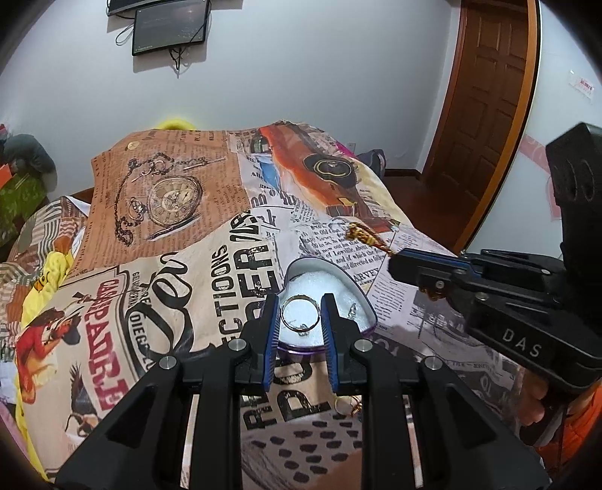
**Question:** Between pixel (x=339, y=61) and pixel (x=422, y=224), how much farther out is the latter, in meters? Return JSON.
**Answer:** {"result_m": 0.37}

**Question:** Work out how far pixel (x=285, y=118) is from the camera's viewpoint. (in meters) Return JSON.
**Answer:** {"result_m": 1.29}

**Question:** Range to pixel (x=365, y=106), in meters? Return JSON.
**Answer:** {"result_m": 1.41}

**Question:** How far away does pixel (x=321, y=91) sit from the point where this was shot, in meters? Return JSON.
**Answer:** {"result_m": 1.23}

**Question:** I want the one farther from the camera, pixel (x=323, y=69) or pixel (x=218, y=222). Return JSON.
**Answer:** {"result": "pixel (x=323, y=69)"}

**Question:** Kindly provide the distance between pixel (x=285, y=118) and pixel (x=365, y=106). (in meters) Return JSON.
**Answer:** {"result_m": 0.61}

